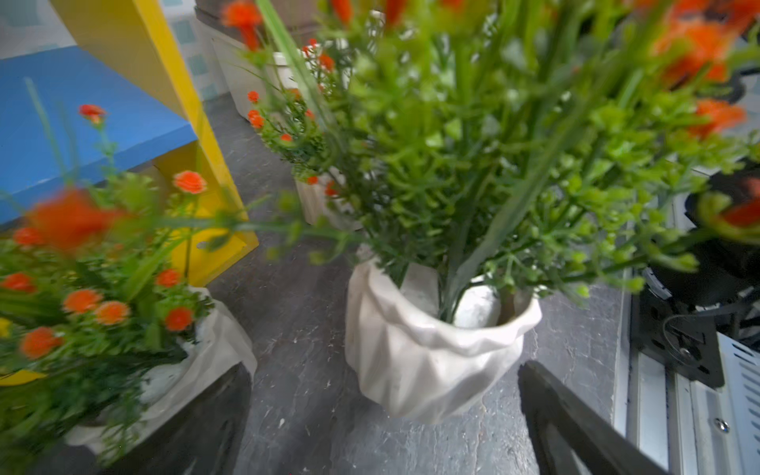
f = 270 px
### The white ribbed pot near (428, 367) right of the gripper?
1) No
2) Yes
2

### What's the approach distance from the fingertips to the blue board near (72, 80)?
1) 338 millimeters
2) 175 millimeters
2

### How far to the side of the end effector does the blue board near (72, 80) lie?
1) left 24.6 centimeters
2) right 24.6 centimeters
1

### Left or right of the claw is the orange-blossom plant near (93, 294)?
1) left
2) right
1

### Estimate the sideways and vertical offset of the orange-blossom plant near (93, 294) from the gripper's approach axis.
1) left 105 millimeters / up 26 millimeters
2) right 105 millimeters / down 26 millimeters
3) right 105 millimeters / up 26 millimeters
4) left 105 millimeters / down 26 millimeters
1

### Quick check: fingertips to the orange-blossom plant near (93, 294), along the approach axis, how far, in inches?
0.5 inches

